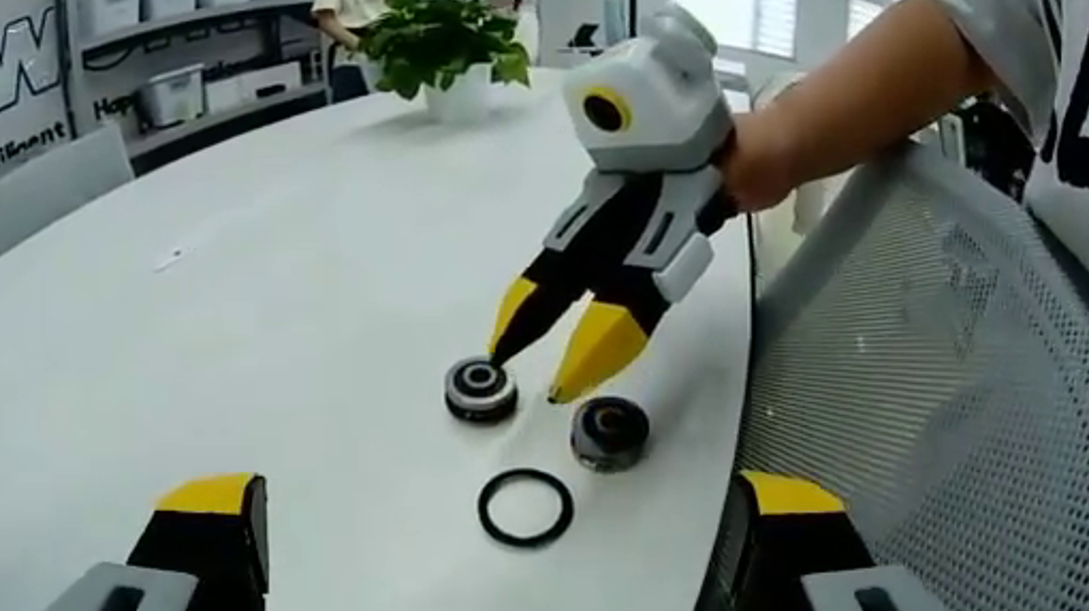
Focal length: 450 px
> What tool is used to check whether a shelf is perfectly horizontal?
A spirit level
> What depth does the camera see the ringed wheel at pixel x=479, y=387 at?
24.8 cm
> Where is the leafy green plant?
It is in a white pot on the far side of the table.
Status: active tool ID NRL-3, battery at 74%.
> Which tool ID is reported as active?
NRL-3
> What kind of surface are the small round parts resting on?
A white tabletop
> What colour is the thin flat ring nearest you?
The thin ring is black.
